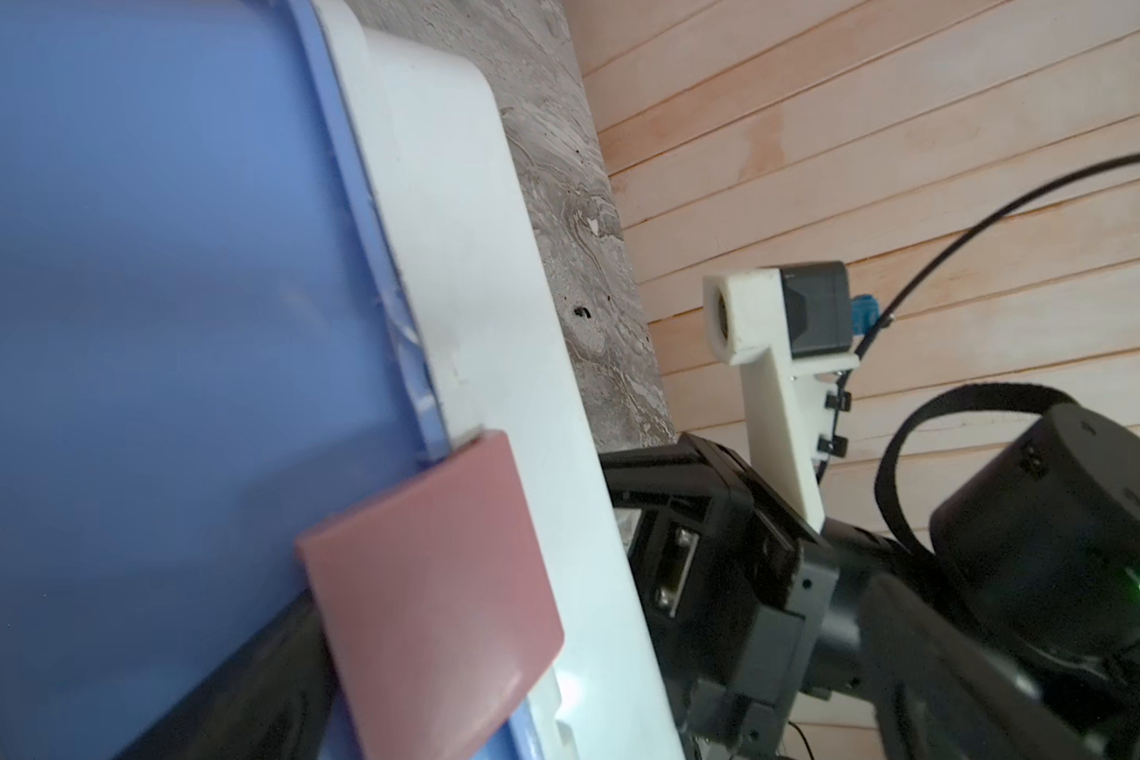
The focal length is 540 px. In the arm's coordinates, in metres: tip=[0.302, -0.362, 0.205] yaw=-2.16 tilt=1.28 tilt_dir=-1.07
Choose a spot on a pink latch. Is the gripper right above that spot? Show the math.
Pink latch: pixel (427, 598)
Spot straight below the gripper: (481, 620)
Offset right in the picture ≈ -0.011 m
Offset up in the picture ≈ 0.004 m
Picture right, in the arm's axes = (cos(yaw), sin(yaw)) = (cos(-2.16), sin(-2.16)) = (-0.556, -0.831)
Picture up, in the arm's axes = (-sin(yaw), cos(yaw)) = (0.831, -0.556)
Move = offset right × picture right + offset up × picture up = -0.011 × (-0.556, -0.831) + 0.004 × (0.831, -0.556) = (0.009, 0.007) m
New position = tip + move = (0.302, -0.362) + (0.009, 0.007) = (0.311, -0.355) m
Length of the move = √(0.009² + 0.007²) = 0.011 m
Lined up (within 0.02 m)? 0.011 < 0.02, so yes
